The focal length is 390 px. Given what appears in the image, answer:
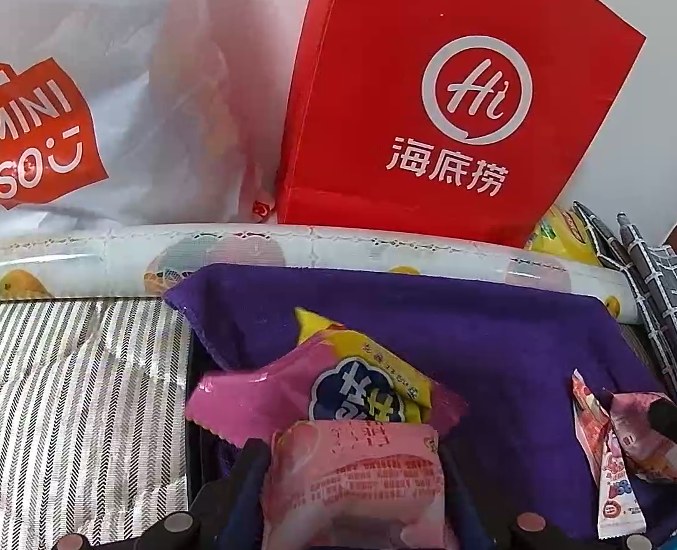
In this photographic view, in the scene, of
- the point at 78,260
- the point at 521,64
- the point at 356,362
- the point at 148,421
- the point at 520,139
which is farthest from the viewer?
the point at 520,139

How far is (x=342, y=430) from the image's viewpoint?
0.331 ft

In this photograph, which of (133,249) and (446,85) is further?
(446,85)

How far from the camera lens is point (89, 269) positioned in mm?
191

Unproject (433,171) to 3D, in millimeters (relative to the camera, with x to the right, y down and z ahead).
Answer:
(69, -79, 274)

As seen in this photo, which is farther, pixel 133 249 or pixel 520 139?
pixel 520 139

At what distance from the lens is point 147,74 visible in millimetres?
161

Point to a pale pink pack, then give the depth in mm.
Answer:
(354, 478), 88 mm

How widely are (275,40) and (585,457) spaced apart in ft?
1.280

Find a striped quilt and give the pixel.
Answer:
(14, 415)

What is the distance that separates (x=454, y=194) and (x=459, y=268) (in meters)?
0.065

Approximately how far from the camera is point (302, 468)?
0.302 feet

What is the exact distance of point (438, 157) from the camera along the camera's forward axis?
26.6cm

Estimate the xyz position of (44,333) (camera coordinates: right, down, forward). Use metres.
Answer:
(-0.181, 0.025, 0.184)

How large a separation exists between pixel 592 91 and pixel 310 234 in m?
0.243

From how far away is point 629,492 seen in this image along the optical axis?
158 mm

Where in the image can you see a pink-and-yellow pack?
[334, 396]

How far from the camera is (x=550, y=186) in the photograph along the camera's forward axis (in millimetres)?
288

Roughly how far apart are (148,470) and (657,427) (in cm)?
26.5

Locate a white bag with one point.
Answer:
(64, 89)

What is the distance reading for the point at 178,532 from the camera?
6.3 cm
